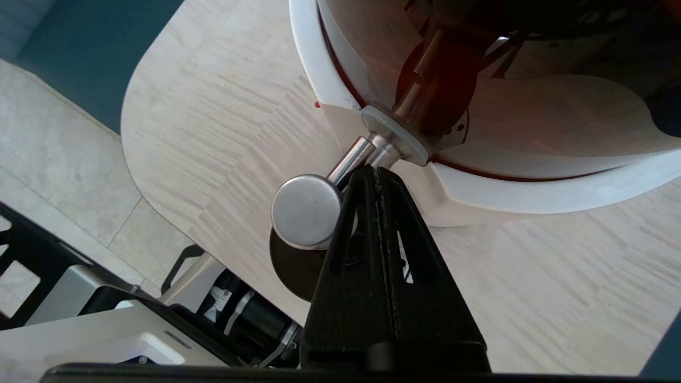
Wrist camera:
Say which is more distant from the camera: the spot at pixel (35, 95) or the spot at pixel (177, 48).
The spot at pixel (35, 95)

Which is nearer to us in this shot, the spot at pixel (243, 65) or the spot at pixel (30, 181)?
The spot at pixel (243, 65)

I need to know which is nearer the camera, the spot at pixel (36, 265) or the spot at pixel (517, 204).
The spot at pixel (517, 204)

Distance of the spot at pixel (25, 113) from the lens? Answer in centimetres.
129.0 cm

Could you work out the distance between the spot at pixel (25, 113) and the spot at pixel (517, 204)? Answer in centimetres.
173.6 cm

